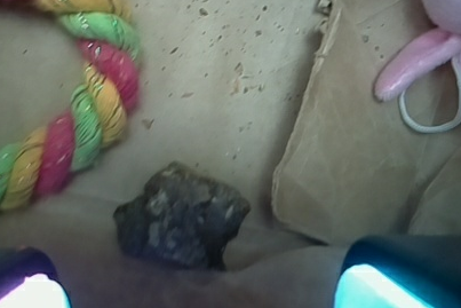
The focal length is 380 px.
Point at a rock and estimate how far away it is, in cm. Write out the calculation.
Pixel: (181, 223)
Edges: (133, 200), (228, 241)
Size in pixels = √((228 - 133)² + (241 - 200)²) = 103 px
True size ≈ 3.2 cm
Distance from the camera = focal length × true size / size in pixels = 380 × 3.2 / 103 = 11.8 cm
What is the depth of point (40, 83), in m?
0.120
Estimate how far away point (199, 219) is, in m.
0.113
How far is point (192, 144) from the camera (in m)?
0.132
